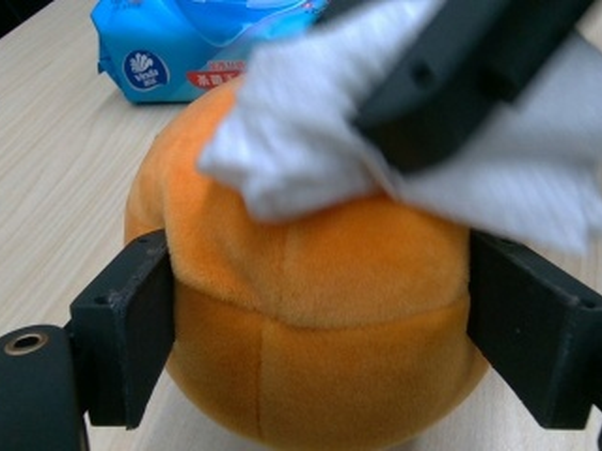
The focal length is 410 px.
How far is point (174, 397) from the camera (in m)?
0.168
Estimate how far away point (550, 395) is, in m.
0.067
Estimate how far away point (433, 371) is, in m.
0.080
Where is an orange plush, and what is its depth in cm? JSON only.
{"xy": [309, 311], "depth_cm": 7.4}
